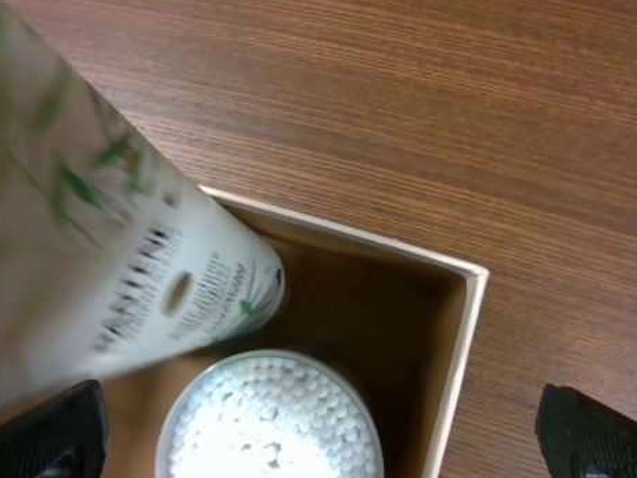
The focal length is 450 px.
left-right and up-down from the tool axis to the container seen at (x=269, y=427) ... left by 2.3 cm, then down by 5.5 cm
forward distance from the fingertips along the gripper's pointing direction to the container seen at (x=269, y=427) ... 4.5 cm
